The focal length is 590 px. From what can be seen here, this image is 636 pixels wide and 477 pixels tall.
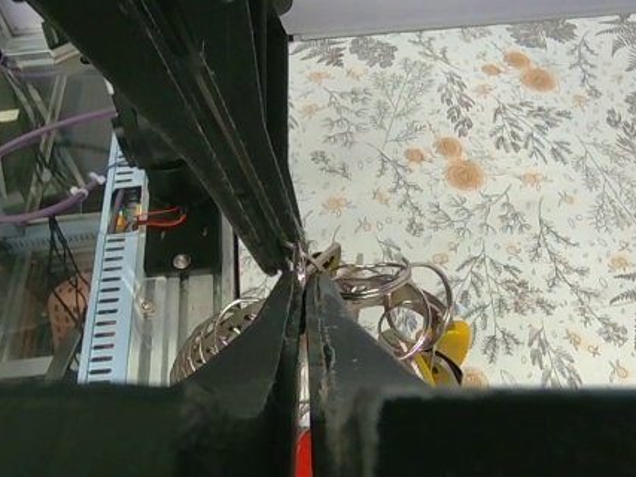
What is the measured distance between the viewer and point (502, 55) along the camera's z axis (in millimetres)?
698

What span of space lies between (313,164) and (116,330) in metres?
0.251

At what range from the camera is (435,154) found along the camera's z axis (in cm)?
60.8

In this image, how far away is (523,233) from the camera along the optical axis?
0.550 metres

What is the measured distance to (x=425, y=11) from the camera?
30.97 inches

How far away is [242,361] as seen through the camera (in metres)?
0.088

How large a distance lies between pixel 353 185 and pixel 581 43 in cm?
36.6

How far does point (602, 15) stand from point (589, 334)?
47.0 centimetres

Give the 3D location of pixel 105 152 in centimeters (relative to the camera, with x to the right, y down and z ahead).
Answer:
(-23.3, -9.4, 62.9)

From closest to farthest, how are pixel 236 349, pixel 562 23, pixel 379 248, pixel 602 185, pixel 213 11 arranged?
pixel 236 349, pixel 213 11, pixel 379 248, pixel 602 185, pixel 562 23

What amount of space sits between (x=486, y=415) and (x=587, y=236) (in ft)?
1.860

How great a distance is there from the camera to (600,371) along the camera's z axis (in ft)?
1.548

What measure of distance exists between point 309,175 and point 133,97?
466 millimetres

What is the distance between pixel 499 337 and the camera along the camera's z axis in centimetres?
49.1

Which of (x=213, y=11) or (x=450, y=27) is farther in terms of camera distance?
(x=450, y=27)

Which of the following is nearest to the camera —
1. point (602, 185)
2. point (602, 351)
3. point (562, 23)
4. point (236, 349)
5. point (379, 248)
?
point (236, 349)

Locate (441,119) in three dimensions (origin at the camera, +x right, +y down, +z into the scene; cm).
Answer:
(13.6, -13.1, 63.8)

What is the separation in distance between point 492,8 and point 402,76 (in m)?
0.222

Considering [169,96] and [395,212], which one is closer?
[169,96]

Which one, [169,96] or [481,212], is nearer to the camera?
[169,96]

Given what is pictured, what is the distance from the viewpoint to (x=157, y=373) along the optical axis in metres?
0.477

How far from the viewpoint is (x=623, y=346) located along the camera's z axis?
48.4 cm

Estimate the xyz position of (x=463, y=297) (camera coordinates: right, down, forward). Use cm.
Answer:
(12.7, 5.1, 51.2)
